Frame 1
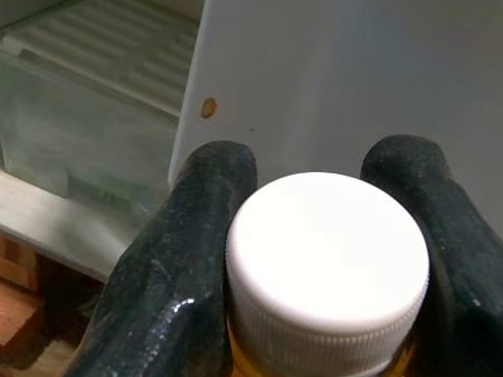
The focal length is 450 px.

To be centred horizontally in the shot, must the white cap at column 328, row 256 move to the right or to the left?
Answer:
left
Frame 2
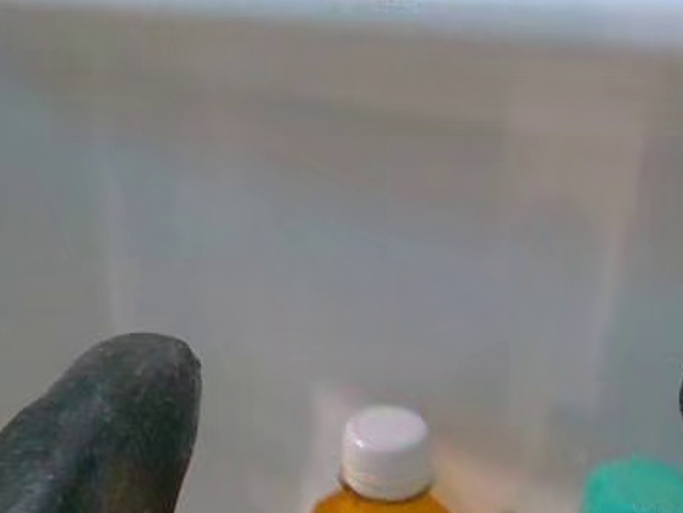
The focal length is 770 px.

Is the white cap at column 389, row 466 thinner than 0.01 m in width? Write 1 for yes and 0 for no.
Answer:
0
